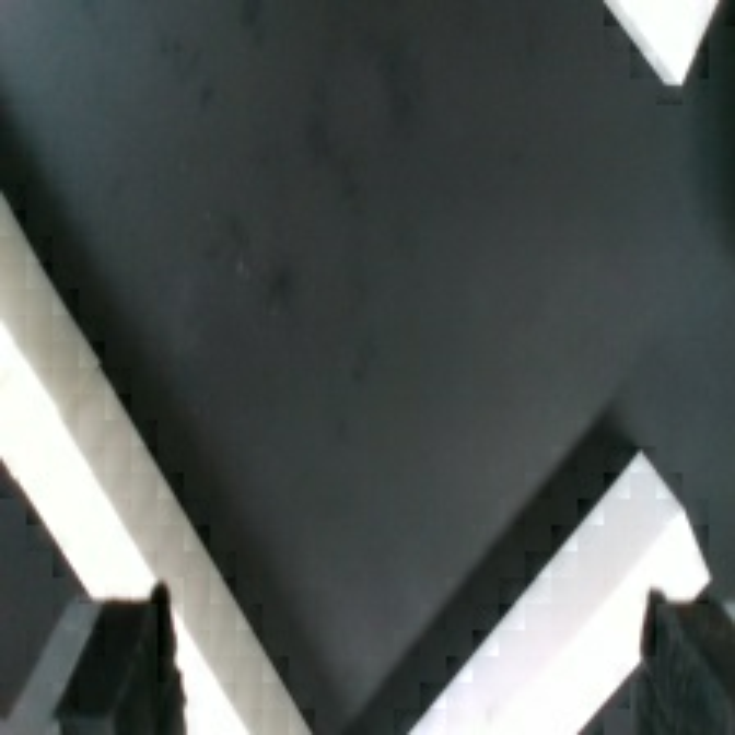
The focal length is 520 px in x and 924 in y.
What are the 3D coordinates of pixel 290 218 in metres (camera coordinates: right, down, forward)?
(-0.030, -0.030, 0.191)

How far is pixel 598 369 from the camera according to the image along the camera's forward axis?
0.205 meters

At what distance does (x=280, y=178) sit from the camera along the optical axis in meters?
0.189

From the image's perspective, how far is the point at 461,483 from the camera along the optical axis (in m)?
0.211

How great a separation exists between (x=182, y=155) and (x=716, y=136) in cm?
19.5

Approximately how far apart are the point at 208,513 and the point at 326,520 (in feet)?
0.156

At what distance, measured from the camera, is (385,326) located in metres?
0.199

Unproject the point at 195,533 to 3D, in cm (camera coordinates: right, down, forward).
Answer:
(-7.1, 3.9, 20.9)

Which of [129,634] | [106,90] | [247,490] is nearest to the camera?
[129,634]

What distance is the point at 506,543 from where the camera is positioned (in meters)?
0.216

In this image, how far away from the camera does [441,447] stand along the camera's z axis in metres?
0.208

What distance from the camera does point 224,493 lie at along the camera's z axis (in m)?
0.208

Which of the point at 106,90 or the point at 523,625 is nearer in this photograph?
the point at 106,90

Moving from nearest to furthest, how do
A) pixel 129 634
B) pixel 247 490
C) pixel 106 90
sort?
1. pixel 129 634
2. pixel 106 90
3. pixel 247 490

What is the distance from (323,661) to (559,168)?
0.147 m

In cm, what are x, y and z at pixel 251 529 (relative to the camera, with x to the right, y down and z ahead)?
(-5.0, 3.9, 21.1)

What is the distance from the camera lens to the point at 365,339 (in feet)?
0.655

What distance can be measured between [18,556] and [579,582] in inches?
8.76

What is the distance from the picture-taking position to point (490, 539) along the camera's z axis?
0.215 metres

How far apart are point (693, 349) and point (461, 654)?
117 mm

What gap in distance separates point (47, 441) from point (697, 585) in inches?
8.87

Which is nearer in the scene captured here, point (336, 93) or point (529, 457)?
point (336, 93)
